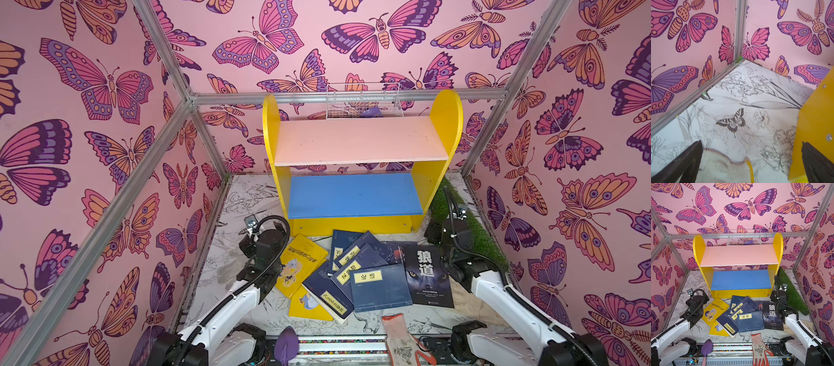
- lateral move to align with the beige cloth @ <721, 166> (centimeters): 6 to the left
- TCP vertical move in camera frame for the beige cloth @ <721, 166>: down
- fingertips to the beige cloth @ <721, 166> along approach axis (centimeters): 6
